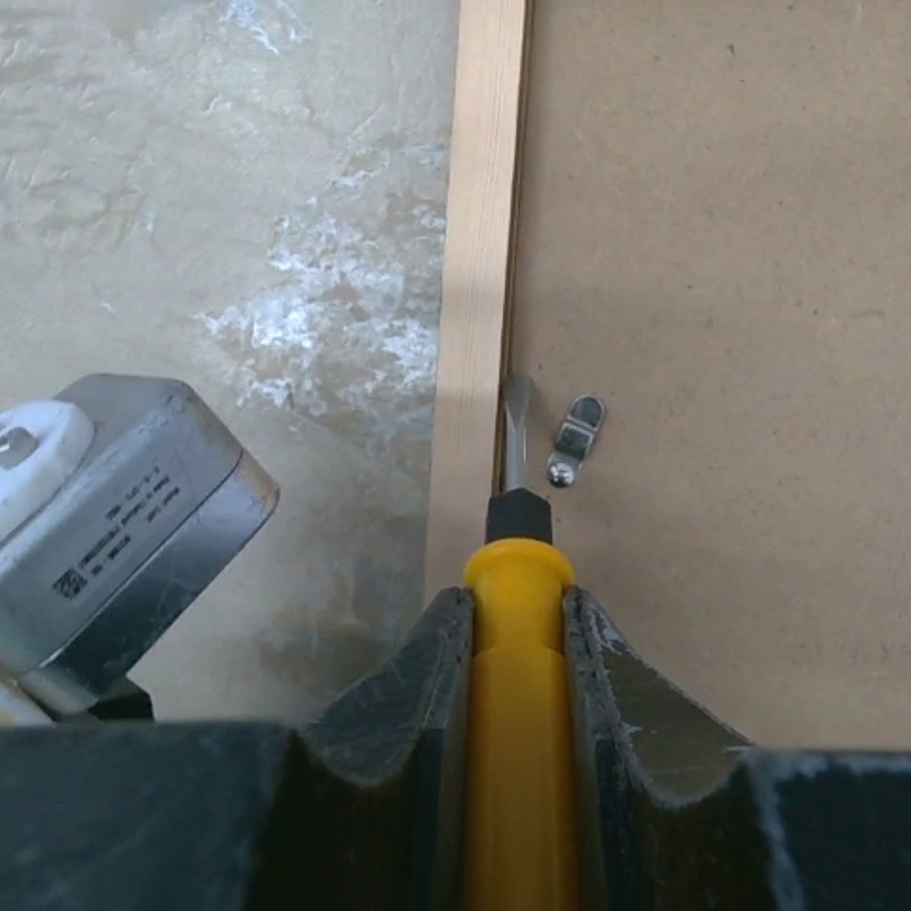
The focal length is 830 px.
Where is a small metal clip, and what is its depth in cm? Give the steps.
Position in the image: (581, 422)
Endpoints: (552, 485), (594, 398)
Size in the image = sqrt((594 - 552)^2 + (485 - 398)^2) = 97 px
Actual size: about 2.3 cm
Depth = focal length * actual size / size in the image = 830 * 2.3 / 97 = 19.7 cm
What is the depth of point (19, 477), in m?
0.10
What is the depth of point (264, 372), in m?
0.21
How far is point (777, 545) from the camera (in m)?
0.19
